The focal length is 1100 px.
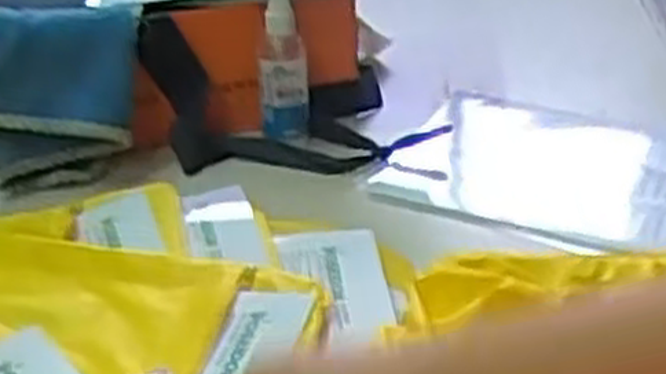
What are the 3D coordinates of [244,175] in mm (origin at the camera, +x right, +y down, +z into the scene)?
(-69, -9, 856)

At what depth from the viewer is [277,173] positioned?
872 millimetres

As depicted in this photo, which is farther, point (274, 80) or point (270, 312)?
point (274, 80)

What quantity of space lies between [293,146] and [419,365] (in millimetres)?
481

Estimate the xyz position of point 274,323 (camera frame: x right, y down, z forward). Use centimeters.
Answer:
(-3.4, 8.0, 64.2)

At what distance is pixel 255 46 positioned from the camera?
0.868m

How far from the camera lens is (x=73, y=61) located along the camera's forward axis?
0.798 metres

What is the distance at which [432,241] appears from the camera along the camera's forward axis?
33.29 inches

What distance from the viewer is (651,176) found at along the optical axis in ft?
3.002

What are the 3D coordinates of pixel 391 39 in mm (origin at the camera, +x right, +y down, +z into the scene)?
(57, -143, 1066)

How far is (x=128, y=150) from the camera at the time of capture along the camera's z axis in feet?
2.813

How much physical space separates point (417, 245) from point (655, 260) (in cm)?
20.0

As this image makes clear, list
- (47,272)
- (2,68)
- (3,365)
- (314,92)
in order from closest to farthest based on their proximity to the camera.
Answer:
1. (3,365)
2. (47,272)
3. (2,68)
4. (314,92)

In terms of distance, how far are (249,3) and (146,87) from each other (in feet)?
0.340

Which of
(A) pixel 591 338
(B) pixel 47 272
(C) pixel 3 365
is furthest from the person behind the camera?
(B) pixel 47 272

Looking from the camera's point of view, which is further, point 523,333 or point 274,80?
point 274,80

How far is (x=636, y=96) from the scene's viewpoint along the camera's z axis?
1.331 meters

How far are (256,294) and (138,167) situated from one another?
0.262 m

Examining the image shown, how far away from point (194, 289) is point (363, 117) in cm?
33.8

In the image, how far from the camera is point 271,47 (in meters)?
0.852

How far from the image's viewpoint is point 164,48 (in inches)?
33.59

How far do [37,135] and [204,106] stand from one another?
13.6 cm

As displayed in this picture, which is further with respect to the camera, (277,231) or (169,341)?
(277,231)
